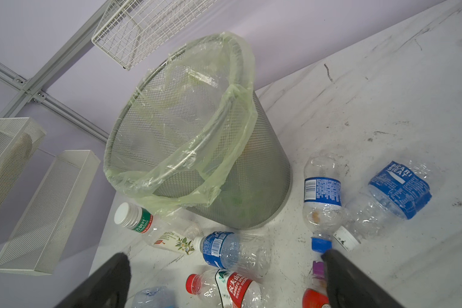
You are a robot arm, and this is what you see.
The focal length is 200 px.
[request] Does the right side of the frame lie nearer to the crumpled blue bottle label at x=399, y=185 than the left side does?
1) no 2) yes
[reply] 2) yes
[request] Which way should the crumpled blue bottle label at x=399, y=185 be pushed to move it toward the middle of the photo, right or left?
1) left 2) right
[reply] 1) left
